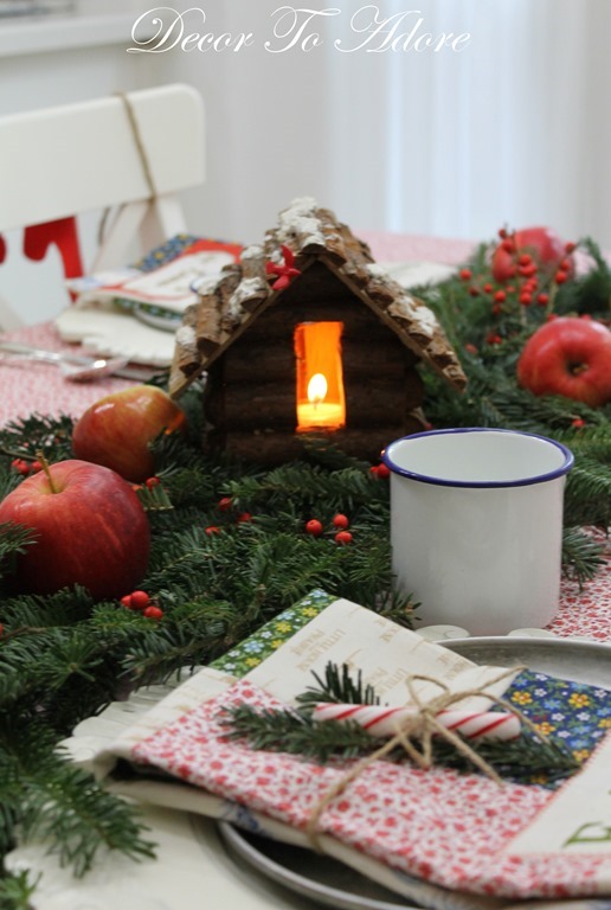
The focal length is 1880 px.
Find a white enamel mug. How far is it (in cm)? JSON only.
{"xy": [480, 525], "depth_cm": 90.7}
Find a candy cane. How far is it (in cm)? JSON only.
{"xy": [403, 715], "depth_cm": 78.7}
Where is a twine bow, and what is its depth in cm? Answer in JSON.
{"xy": [424, 737], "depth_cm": 78.0}
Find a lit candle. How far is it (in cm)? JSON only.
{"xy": [319, 407], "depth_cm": 111.6}
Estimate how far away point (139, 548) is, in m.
0.947
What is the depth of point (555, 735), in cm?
80.0
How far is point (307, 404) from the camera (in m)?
1.114
